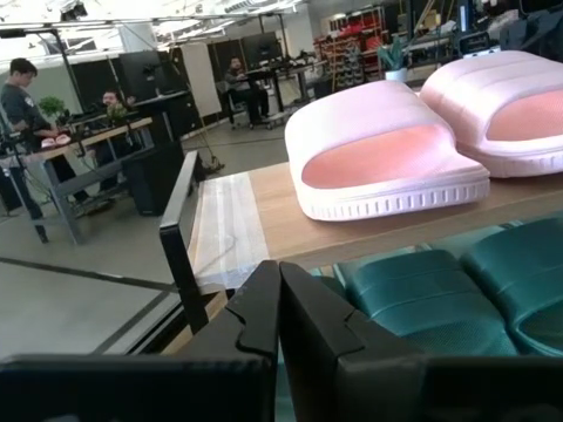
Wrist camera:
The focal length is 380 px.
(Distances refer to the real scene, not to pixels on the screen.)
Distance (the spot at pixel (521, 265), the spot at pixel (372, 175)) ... 0.15 meters
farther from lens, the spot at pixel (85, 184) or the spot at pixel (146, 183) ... The spot at pixel (146, 183)
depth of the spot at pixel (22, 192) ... 3.33 meters
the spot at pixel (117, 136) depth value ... 3.47 meters
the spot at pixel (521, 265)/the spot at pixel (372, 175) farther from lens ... The spot at pixel (521, 265)
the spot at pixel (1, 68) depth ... 3.52 meters
